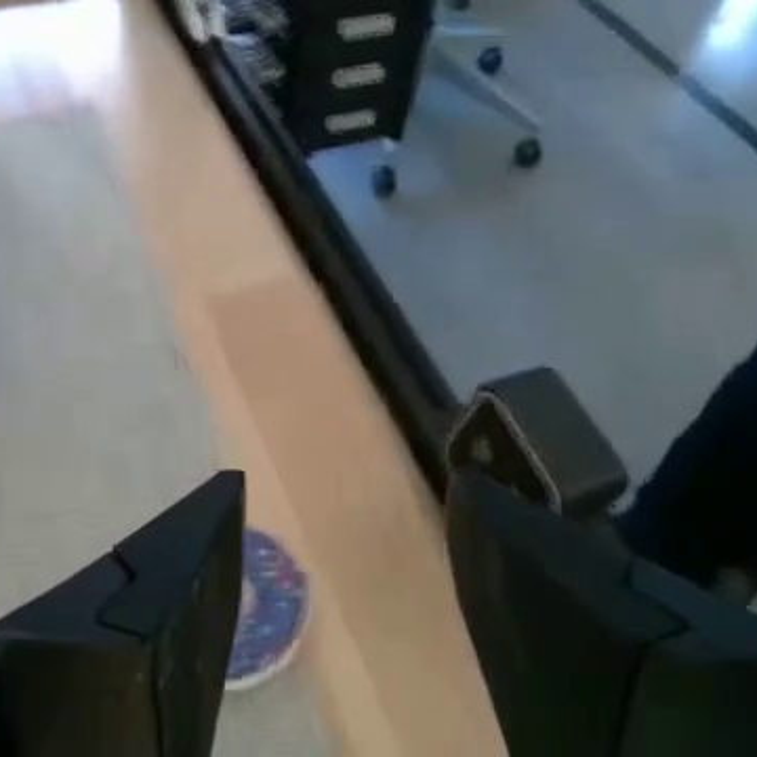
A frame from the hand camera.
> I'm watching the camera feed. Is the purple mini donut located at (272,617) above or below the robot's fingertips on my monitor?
below
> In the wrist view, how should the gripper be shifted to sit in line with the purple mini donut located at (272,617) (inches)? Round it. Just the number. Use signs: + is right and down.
-1, 3
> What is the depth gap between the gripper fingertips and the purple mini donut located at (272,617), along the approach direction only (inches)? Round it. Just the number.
3
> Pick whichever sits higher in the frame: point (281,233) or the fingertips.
point (281,233)
